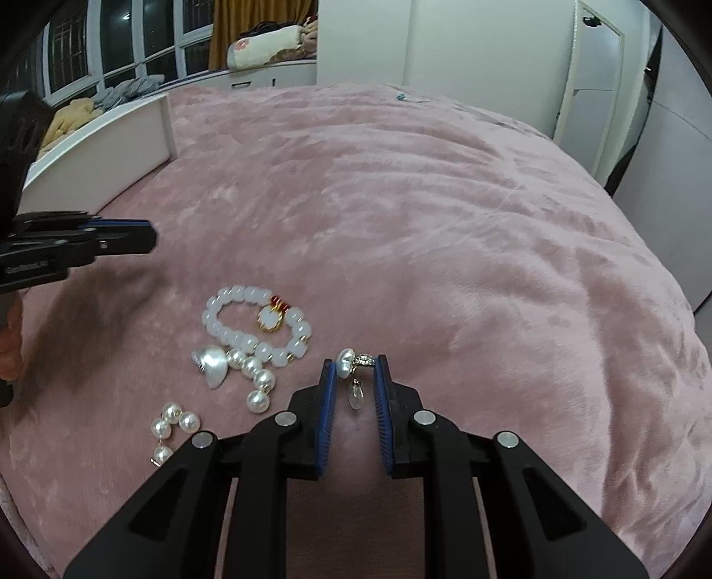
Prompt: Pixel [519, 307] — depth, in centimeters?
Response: 14.8 cm or so.

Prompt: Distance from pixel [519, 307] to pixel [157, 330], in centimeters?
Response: They're about 23.1 cm apart.

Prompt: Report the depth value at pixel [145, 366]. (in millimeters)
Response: About 128 mm from the camera.

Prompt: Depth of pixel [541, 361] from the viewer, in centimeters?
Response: I'd say 12.5 cm.

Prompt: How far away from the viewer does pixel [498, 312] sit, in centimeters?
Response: I'd say 14.6 cm.

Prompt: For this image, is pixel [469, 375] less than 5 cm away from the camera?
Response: no

